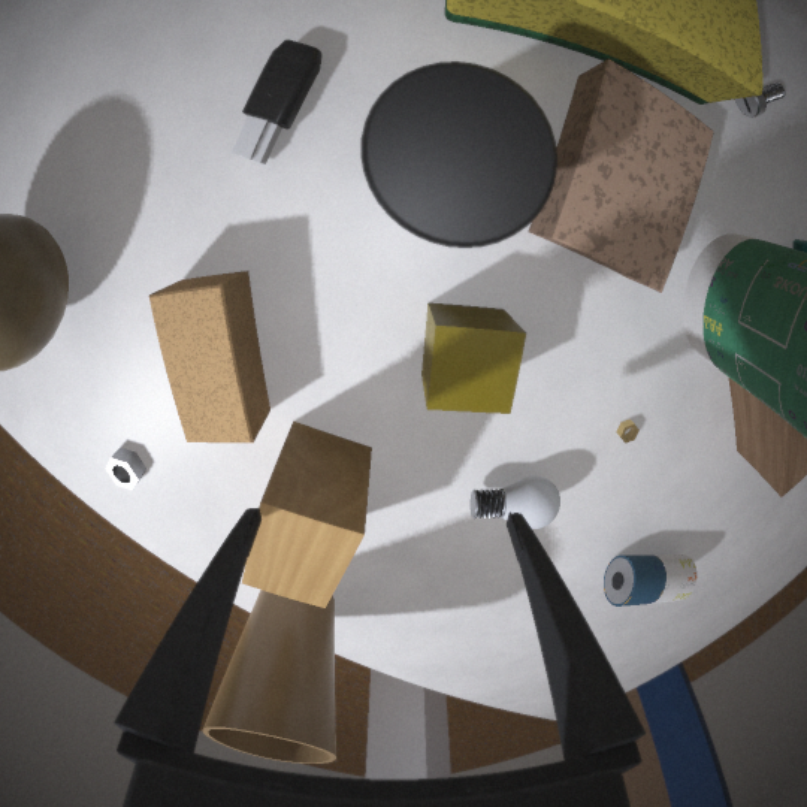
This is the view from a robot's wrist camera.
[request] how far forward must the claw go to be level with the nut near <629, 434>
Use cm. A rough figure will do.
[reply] About 5 cm.
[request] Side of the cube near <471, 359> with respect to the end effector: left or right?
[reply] The cube near <471, 359>? right.
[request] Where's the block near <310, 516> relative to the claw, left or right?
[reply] Going by the photo, left.
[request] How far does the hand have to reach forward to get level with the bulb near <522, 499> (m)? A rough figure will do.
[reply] 0.03 m ahead.
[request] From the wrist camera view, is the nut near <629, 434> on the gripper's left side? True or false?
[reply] False.
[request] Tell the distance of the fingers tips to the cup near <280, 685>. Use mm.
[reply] 112 mm.
